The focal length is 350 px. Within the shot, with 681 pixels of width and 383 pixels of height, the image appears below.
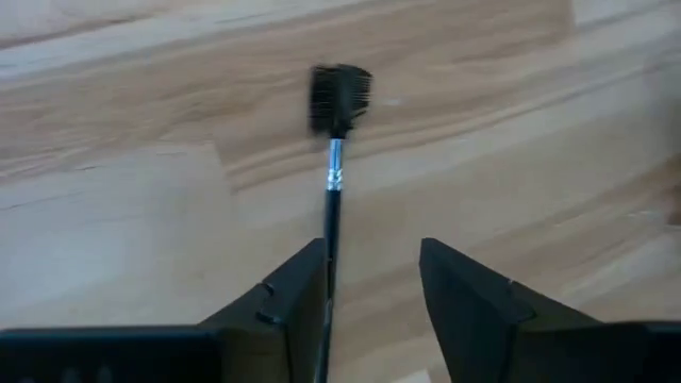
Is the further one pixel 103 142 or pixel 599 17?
pixel 599 17

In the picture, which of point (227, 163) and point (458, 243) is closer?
point (227, 163)

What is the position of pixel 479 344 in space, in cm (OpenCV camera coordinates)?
(2.7, 3.1, 7.1)

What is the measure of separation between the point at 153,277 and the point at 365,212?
0.291ft

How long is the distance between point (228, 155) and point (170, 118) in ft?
0.082

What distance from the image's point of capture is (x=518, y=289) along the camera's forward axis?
0.072 metres

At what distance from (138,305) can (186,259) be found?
0.086ft

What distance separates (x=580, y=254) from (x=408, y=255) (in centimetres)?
9.1

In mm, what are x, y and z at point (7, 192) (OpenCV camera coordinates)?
(-122, 0, 124)

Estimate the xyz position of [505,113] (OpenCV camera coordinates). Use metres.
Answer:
(0.071, -0.036, 0.156)

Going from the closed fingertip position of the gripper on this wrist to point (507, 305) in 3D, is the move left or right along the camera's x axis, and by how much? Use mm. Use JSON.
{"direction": "right", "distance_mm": 20}

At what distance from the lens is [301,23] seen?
0.136 metres

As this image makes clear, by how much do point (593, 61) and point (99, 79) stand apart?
0.210 meters

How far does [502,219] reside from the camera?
0.161m

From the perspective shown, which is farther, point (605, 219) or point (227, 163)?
point (605, 219)

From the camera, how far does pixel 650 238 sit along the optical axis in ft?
0.585

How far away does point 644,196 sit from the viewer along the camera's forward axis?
175mm

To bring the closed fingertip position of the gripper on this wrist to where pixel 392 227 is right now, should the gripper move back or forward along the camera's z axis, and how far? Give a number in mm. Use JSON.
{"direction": "forward", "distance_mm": 43}

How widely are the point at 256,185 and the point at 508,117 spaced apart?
0.376ft

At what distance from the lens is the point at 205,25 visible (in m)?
0.130

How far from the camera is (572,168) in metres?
0.165

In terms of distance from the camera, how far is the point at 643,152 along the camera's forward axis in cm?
17.2

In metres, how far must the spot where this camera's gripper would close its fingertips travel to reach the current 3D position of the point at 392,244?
0.045

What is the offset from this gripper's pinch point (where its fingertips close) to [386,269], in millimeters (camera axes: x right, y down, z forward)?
(7, 15, 44)

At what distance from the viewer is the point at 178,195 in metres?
0.134
